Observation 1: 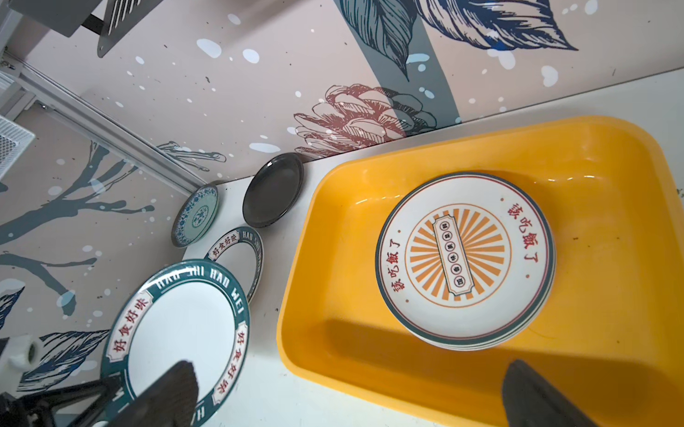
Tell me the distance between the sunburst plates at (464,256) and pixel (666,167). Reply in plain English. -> Roughly 16.9 cm.
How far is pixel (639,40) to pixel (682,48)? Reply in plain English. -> Around 4.4 cm, point to point.
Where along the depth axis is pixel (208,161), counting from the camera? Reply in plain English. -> Close to 69.8 cm.
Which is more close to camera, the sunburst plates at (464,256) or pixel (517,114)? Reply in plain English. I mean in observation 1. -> Closer: the sunburst plates at (464,256)
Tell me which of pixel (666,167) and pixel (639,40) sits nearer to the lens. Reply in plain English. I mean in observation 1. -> Pixel (666,167) is the nearer one.
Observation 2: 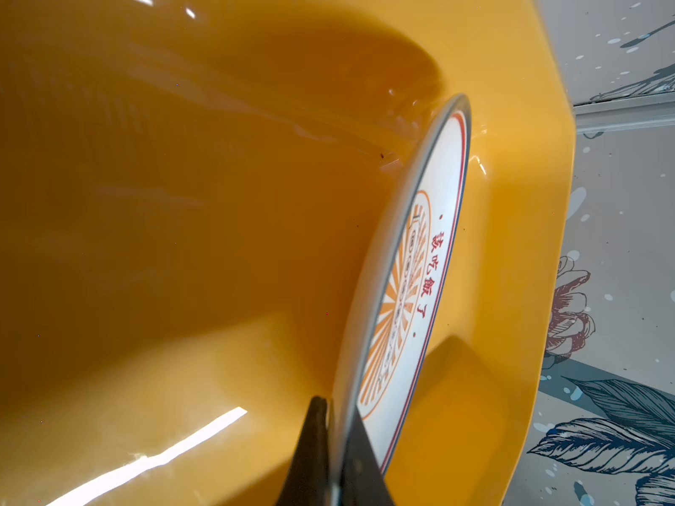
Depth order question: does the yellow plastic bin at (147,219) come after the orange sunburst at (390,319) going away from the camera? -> Nope.
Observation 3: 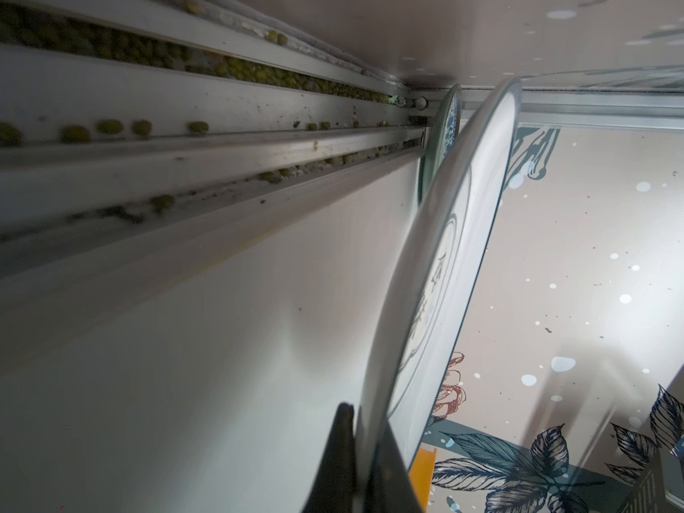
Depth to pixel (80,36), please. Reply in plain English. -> Depth: 8.1 cm.
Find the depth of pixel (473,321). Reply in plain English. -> About 48.8 cm.
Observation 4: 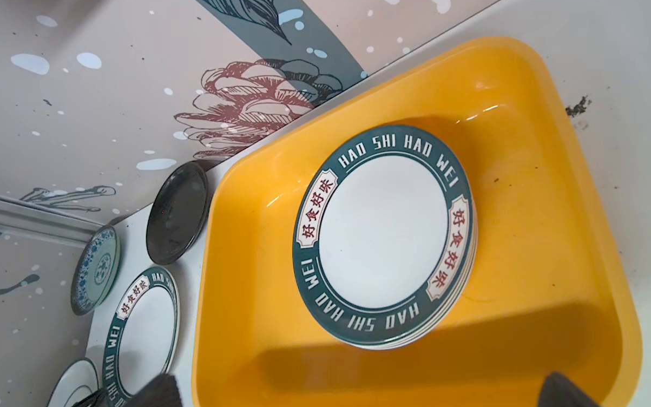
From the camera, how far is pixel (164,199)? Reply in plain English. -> I'd estimate 61.9 cm.
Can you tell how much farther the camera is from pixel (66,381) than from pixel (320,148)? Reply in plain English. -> My estimate is 26.1 cm.
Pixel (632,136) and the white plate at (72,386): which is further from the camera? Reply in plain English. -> It's the white plate at (72,386).
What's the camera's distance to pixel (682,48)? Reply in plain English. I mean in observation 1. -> 31.0 cm.
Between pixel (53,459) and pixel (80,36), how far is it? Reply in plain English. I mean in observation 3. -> I get 9.6 cm.
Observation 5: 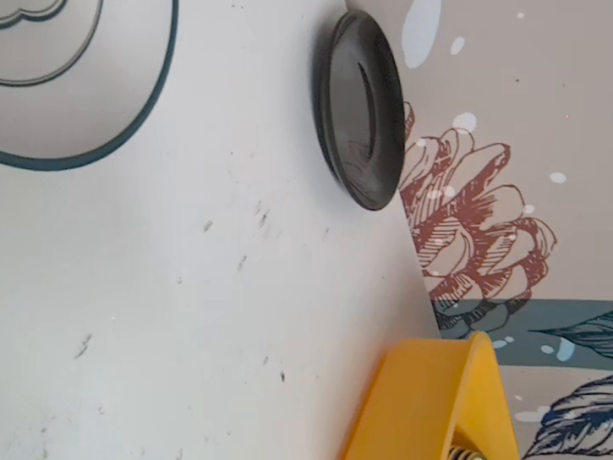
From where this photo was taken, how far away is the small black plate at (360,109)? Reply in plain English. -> Depth: 51.0 cm.
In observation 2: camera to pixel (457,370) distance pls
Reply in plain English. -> Estimated at 28.1 cm.
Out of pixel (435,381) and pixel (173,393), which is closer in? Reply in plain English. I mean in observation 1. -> Pixel (173,393) is in front.
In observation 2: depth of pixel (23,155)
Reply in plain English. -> Looks like 6.1 cm.
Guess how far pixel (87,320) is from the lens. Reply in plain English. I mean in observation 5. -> Roughly 24.3 cm.
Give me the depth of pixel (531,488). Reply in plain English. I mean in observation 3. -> Close to 56.9 cm.
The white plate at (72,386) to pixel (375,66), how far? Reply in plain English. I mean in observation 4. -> About 65.7 cm.
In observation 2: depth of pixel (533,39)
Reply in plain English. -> About 11.3 cm from the camera.
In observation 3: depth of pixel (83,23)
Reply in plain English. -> Somewhere near 8.1 cm.
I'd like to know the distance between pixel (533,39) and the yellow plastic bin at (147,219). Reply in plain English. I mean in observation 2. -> Looks like 15.4 cm.
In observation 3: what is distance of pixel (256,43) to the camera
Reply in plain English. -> Close to 12.9 cm.
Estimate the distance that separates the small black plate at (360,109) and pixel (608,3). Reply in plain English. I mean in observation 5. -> ~17.4 cm
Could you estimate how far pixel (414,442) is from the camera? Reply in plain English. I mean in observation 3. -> That's 17.0 cm.
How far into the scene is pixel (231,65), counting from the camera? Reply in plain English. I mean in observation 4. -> Roughly 43.9 cm.
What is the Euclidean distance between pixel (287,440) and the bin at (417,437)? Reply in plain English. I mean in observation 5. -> ~10.0 cm
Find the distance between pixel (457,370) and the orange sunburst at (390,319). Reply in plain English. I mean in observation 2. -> Straight line: 16.6 cm.
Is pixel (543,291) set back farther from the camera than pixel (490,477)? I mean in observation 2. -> Yep.
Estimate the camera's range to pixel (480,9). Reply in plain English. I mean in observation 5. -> I'd estimate 50.6 cm.
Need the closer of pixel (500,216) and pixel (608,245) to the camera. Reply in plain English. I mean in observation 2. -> Pixel (500,216) is nearer.
